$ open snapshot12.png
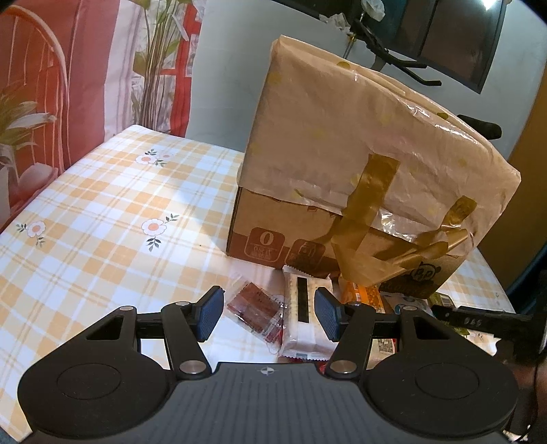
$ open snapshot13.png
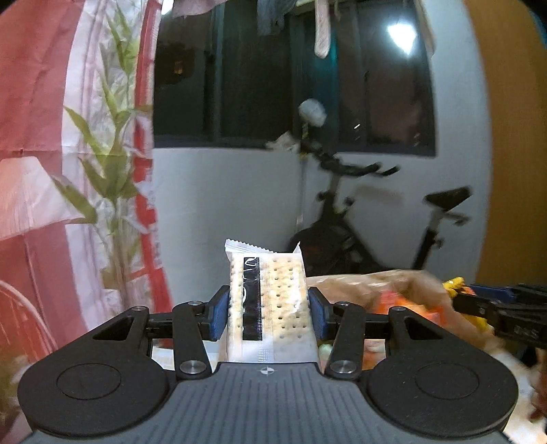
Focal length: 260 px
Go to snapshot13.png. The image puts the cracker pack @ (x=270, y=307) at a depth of 12 cm.
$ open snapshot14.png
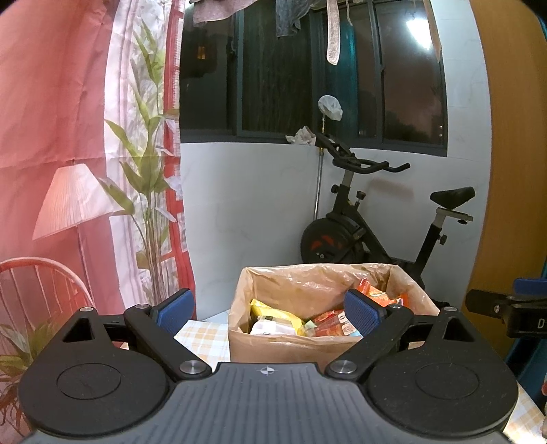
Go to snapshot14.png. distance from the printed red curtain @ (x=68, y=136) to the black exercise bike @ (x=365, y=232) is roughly 137 cm
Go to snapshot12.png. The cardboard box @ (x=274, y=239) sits 26 cm from the camera.
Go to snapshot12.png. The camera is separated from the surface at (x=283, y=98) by 17 cm.
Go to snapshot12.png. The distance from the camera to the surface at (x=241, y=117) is 126 cm.
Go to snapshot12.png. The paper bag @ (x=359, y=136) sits 18 cm from the camera.
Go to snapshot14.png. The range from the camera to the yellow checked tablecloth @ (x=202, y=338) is 57 cm.
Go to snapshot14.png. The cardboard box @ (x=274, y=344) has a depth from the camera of 27 cm.
